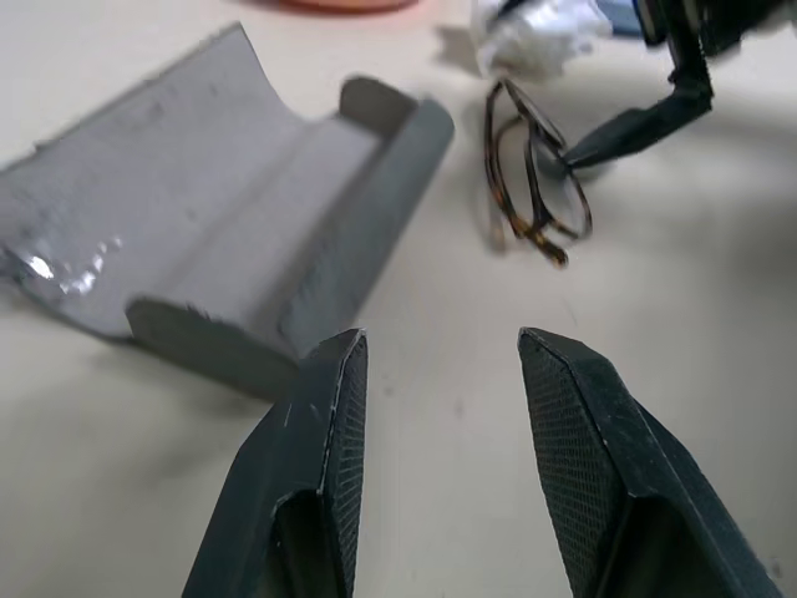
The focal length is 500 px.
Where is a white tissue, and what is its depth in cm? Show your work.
Location: (549, 31)
Opposite edges: (473, 39), (592, 39)
Apparent span = 592 - 473 = 119 px
Actual span: about 7.4 cm
Distance = focal length * actual span / apparent span = 500 * 7.4 / 119 = 31.1 cm
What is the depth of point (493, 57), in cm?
30.9
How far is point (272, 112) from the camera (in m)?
0.24
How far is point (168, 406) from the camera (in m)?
0.14
